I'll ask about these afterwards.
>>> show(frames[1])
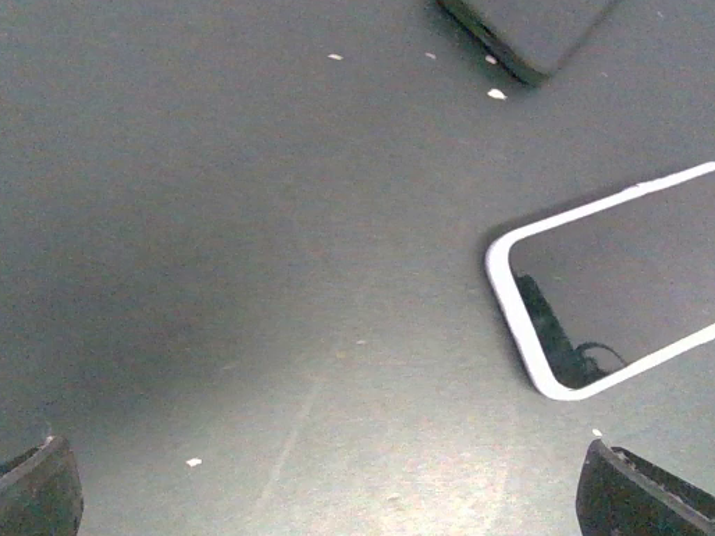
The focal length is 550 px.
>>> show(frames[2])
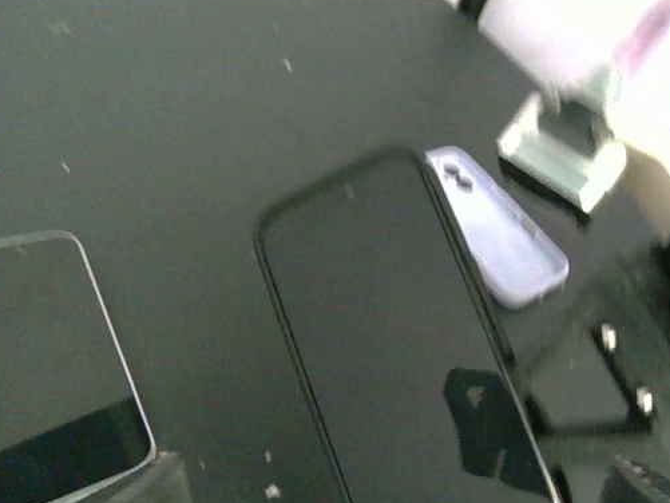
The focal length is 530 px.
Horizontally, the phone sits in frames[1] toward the right.
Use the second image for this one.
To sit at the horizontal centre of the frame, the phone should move right.
